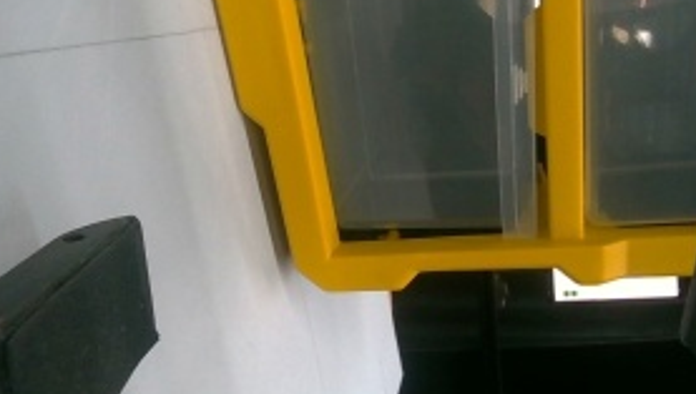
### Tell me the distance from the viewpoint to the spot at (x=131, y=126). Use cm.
Roughly 15 cm.

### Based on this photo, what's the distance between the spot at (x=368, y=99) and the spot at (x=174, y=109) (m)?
Roughly 0.07 m.

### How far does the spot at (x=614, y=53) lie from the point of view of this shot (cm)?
Roughly 17 cm.

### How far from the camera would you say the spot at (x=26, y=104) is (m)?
Roughly 0.12 m.

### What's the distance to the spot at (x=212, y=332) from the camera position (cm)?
Roughly 18 cm.

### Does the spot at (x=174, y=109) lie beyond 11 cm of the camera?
Yes.

